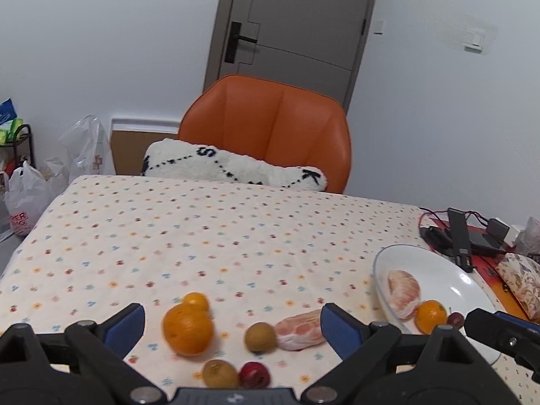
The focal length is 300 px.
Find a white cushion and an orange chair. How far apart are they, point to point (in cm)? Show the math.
White cushion: pixel (234, 166), depth ≈ 74.2 cm
Orange chair: pixel (266, 128), depth ≈ 81.1 cm
Difference in the image plane ≈ 16.0 cm
Depth difference = 81.1 − 74.2 = 6.9 cm
Total distance = √(difference in the image plane² + depth difference²) = √(16.0² + 6.9²) = 17.4 cm
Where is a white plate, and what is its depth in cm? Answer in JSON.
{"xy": [440, 273], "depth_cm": 35.0}
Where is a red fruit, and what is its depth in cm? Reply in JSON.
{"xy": [255, 374], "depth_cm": 20.4}
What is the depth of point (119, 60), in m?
1.313
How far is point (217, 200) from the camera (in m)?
0.449
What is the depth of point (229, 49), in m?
1.372
